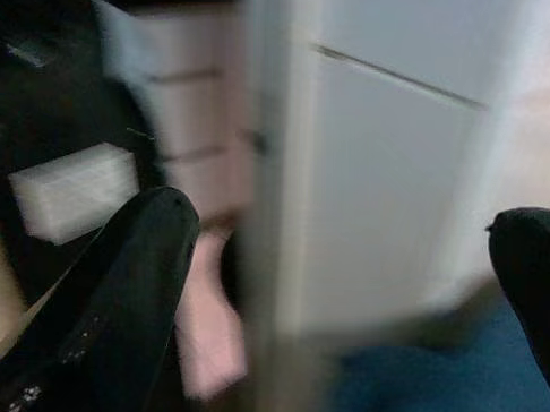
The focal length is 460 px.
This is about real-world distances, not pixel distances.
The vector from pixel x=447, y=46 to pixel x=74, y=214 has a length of 11 in.
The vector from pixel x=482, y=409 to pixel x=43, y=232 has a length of 11 in.
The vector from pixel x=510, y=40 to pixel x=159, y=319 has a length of 9 in.
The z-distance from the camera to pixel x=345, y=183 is 11 in.
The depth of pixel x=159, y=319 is 3 in.
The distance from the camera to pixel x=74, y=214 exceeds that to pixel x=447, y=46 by 6 in.
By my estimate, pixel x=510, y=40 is 8 in from the camera.
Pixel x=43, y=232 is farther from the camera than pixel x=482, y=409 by 6 in.
